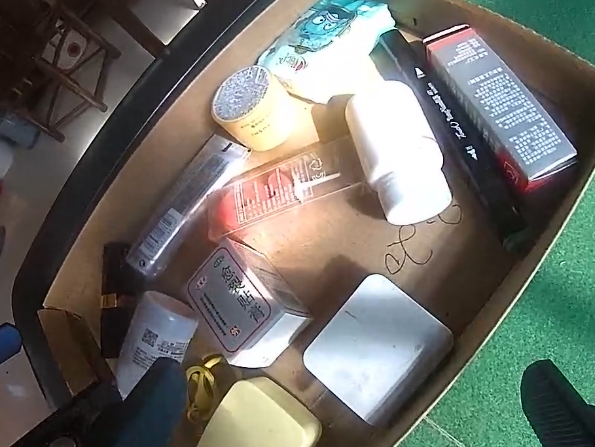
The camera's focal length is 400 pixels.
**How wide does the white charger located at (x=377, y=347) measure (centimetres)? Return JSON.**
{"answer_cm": 4.5}

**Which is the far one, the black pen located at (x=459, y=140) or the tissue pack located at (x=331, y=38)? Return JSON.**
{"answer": "tissue pack"}

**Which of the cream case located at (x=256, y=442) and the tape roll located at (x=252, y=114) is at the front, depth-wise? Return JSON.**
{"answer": "cream case"}

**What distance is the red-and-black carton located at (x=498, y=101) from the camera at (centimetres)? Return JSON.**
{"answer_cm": 16.4}

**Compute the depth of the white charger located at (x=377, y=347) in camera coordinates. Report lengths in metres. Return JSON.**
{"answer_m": 0.155}

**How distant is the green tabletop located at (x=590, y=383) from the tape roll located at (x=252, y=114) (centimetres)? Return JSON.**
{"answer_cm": 20.8}

